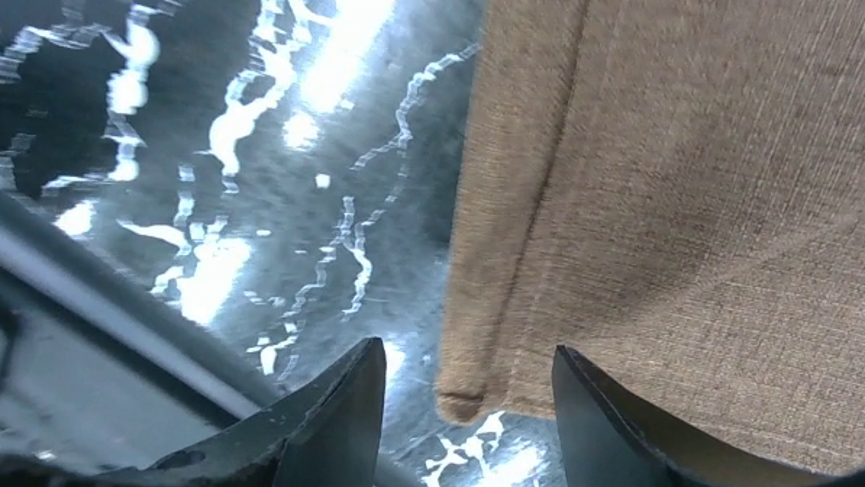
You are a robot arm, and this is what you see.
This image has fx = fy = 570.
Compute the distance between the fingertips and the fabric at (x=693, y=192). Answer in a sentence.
The Euclidean distance from the gripper fingertips to the fabric at (x=693, y=192) is 73 mm.
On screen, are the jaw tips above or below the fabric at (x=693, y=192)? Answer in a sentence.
In the 2D image, the jaw tips are below the fabric at (x=693, y=192).
